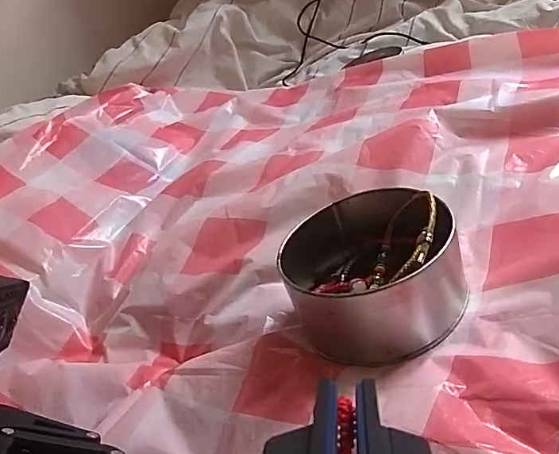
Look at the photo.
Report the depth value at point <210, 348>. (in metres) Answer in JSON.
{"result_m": 0.312}
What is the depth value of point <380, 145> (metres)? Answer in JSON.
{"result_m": 0.377}
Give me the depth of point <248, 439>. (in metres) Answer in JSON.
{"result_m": 0.227}
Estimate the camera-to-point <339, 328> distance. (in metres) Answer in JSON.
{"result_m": 0.236}
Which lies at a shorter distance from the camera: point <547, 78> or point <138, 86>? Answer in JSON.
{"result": "point <547, 78>"}
